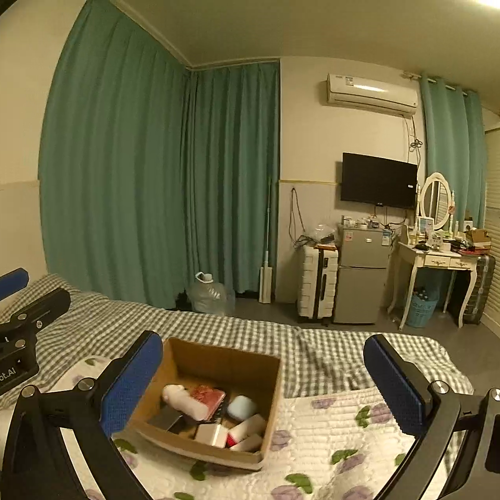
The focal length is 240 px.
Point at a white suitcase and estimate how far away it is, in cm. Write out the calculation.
Location: (317, 285)
Edge pixels: (300, 281), (335, 285)
Size in pixels = √((335 − 300)² + (285 − 281)²) = 35 px
Actual size ≈ 27.0 cm
Distance = focal length × actual size / size in pixels = 240 × 27.0 / 35 = 185.1 cm
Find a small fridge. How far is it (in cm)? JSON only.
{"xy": [363, 260], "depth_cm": 171.2}
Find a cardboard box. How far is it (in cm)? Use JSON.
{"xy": [189, 363], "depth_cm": 42.6}
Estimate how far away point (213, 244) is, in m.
2.297
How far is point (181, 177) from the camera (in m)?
2.086
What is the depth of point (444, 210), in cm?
171.9
